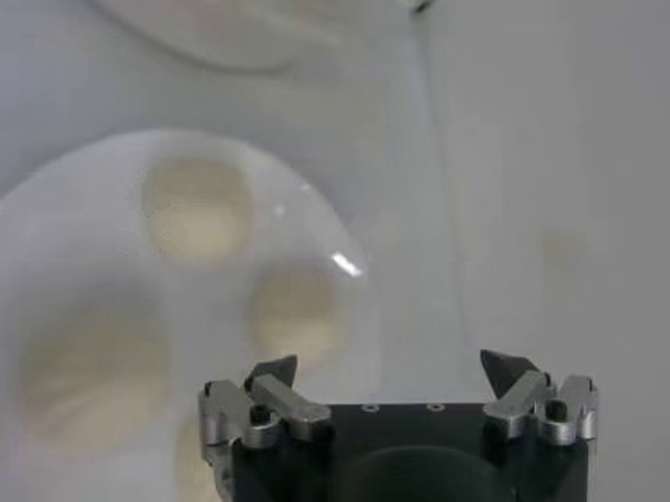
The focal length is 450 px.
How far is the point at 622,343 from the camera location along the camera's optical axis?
41.8cm

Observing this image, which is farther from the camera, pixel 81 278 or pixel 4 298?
pixel 81 278

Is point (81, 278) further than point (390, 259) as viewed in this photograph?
No

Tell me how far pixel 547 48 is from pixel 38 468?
578 mm

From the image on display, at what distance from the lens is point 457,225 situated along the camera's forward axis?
56.3cm

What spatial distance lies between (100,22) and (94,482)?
316 mm

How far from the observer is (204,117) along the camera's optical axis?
0.379 m

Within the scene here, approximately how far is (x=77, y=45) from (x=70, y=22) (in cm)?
1.7

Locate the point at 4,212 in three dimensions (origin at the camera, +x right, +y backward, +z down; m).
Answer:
(-0.185, -0.267, -0.022)

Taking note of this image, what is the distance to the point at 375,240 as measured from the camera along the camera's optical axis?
0.471 m

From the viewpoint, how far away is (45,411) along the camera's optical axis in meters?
0.275

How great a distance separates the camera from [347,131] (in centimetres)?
47.5

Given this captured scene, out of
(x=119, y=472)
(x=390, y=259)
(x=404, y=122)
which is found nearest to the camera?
(x=119, y=472)

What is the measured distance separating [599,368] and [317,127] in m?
0.377

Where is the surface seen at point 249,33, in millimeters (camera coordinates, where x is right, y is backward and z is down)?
(-77, -418, -198)

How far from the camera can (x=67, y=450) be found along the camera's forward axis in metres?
0.278

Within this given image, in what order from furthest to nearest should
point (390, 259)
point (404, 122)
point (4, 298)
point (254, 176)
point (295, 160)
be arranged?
point (404, 122)
point (390, 259)
point (295, 160)
point (254, 176)
point (4, 298)

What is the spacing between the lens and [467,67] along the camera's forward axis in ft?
1.839

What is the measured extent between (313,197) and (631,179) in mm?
311

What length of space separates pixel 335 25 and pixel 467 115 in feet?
0.636

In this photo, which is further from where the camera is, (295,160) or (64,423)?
(295,160)

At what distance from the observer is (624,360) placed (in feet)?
1.366

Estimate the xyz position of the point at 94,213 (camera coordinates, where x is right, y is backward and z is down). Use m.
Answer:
(-0.156, -0.306, -0.024)
